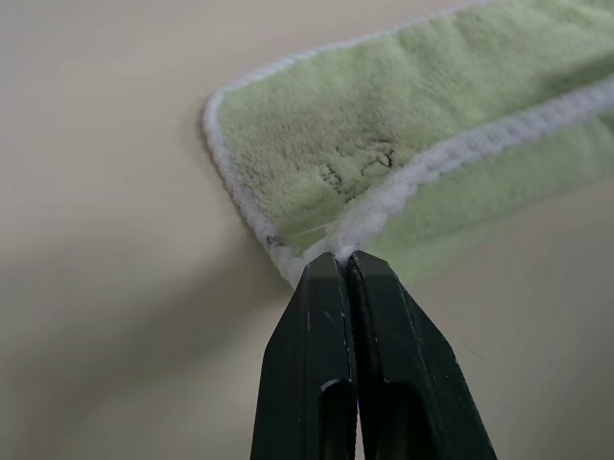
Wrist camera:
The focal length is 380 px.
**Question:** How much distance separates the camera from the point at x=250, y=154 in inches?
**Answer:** 6.6

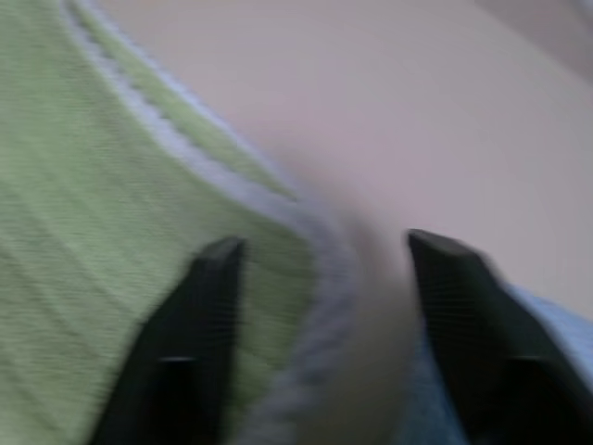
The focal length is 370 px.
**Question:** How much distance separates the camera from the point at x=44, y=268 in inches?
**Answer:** 4.2

